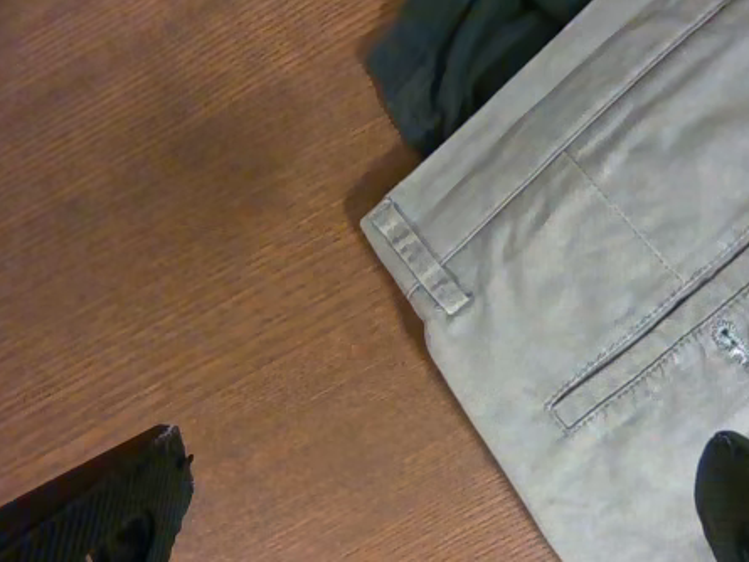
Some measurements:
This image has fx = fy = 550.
| Own-frame vertical TCP shift toward the black garment at pixel (x=490, y=5) | up |
| required lateral move for the black garment at pixel (x=490, y=5) | right |
| side shift to align with the trousers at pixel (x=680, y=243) | right: 0.088 m |
